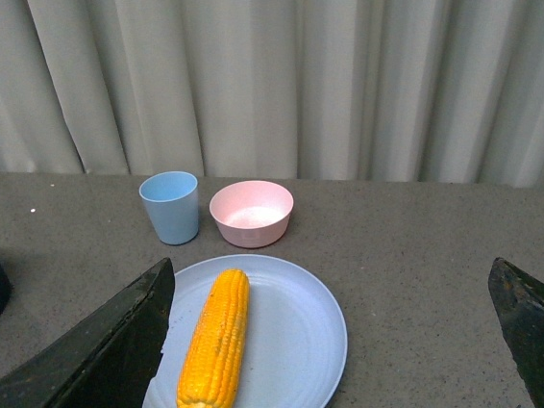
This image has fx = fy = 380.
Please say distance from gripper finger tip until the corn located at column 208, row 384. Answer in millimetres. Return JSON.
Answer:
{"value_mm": 266}
